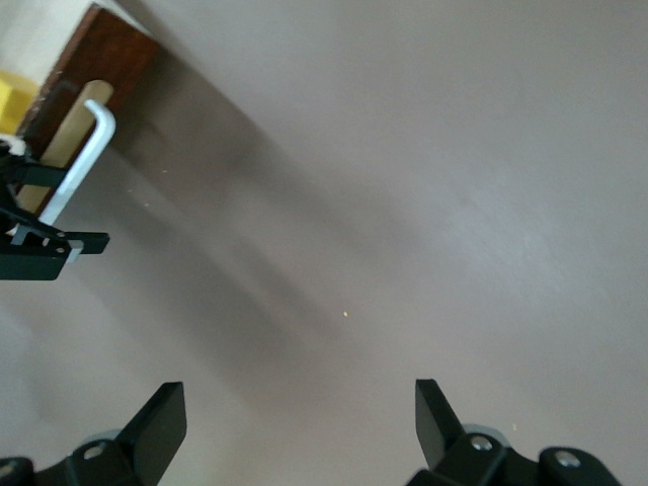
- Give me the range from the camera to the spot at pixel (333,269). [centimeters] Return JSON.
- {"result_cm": 49.8}
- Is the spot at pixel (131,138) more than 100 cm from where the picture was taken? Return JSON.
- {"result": false}
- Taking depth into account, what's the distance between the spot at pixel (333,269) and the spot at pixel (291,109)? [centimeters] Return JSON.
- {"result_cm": 20.6}
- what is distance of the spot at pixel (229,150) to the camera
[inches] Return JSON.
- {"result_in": 19.9}
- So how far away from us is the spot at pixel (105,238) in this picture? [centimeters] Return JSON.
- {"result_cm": 41.6}
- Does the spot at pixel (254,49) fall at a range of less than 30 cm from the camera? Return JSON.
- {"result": false}
